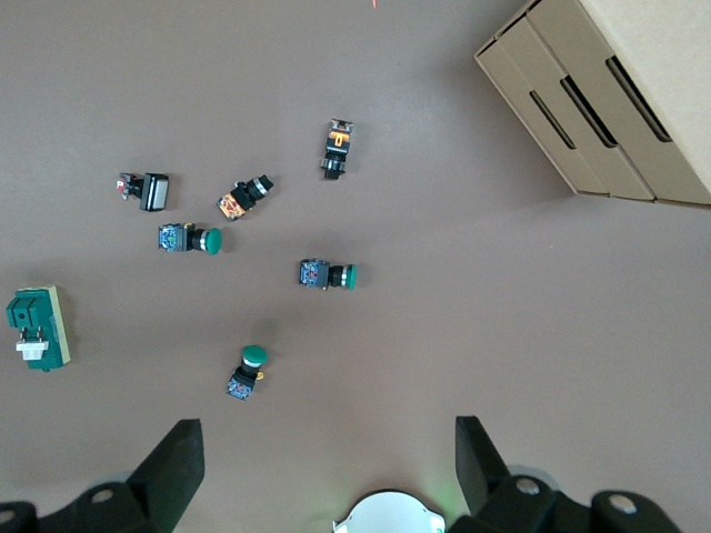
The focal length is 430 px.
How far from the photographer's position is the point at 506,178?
1.978 feet

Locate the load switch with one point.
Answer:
(39, 327)

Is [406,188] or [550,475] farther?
[550,475]

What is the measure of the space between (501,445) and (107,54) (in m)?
0.817

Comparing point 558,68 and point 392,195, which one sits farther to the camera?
point 392,195

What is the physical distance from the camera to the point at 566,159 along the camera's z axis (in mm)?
555

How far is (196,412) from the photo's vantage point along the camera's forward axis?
26.76 inches

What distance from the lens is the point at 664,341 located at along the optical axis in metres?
0.666

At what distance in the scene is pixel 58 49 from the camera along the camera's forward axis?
555 millimetres

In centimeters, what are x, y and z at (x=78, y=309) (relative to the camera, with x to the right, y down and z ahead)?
(-41.8, 6.1, 63.6)

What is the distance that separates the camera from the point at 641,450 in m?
0.711

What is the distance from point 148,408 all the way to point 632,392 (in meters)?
0.775

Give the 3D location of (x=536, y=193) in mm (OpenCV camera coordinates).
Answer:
(253, -106, 609)

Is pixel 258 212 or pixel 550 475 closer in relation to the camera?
pixel 258 212

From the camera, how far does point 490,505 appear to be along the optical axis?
3.87 inches

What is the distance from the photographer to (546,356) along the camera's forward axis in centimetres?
66.9

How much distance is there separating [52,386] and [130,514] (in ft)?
2.377

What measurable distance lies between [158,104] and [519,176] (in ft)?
1.653
